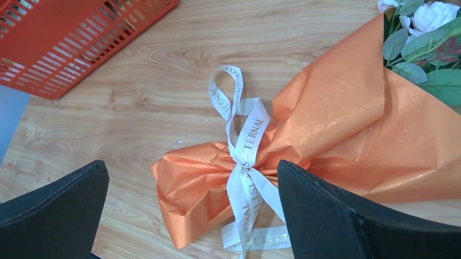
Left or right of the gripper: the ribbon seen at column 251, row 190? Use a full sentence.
From the hand's current position, the ribbon seen at column 251, row 190 is to the right.
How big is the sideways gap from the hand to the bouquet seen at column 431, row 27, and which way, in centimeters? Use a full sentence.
Laterally, the bouquet seen at column 431, row 27 lies away from the gripper tips by 24.0 cm to the right.
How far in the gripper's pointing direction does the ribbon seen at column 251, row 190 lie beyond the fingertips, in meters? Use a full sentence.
Moving straight along its axis, the tool tip reaches the level of the ribbon seen at column 251, row 190 after 0.074 m.
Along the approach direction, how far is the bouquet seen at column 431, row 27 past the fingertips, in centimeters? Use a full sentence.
Along where the gripper points, the separation between its tips and the bouquet seen at column 431, row 27 is 17.7 cm.
